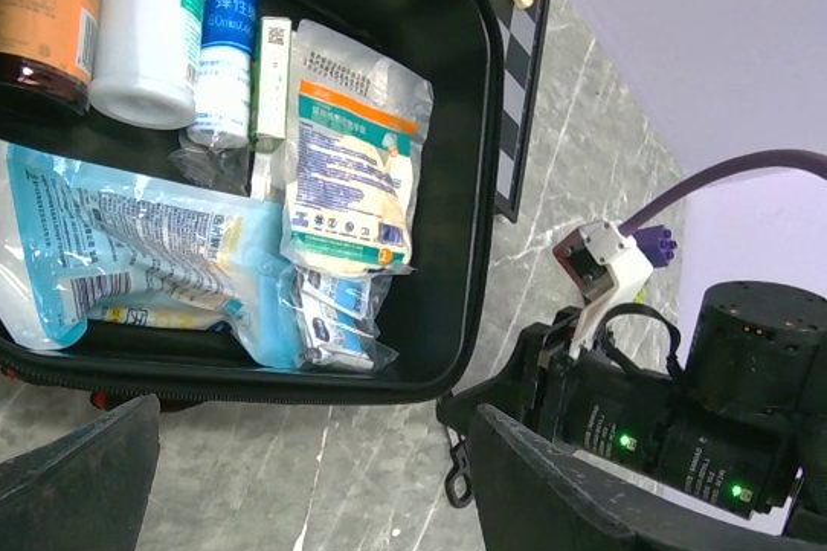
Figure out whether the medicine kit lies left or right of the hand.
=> Left for the medicine kit.
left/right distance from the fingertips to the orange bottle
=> Looks like 10.3 centimeters left.
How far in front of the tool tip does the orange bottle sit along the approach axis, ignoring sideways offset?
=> The orange bottle: 13.9 centimeters.
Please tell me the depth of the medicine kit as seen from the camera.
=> The camera is 29.2 centimeters from the medicine kit.
